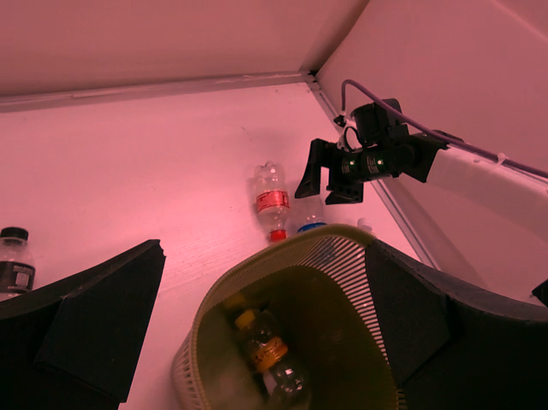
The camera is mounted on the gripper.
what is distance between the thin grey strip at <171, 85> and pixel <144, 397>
around 0.607 meters
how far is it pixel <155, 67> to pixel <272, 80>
around 0.303 meters
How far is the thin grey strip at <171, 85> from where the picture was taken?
around 0.737 meters
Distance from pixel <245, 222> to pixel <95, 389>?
around 0.556 meters
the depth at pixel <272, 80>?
around 0.878 meters
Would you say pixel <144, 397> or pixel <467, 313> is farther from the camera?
pixel <144, 397>
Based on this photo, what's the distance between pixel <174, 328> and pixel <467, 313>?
around 0.512 meters
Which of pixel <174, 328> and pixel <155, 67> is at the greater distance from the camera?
pixel <155, 67>
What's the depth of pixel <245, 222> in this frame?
around 0.650 meters
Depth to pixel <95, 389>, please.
around 0.095 meters
